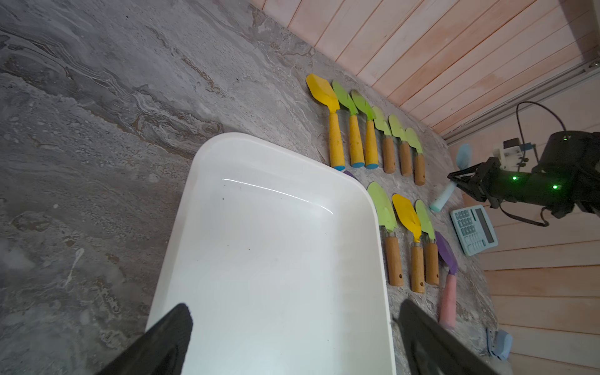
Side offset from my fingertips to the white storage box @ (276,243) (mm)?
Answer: Just about 24 mm left.
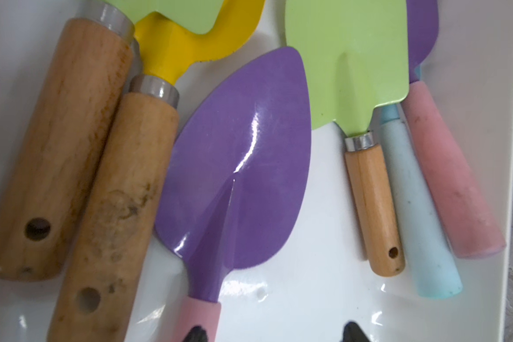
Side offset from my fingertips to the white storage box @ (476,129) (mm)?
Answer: Just about 123 mm right.
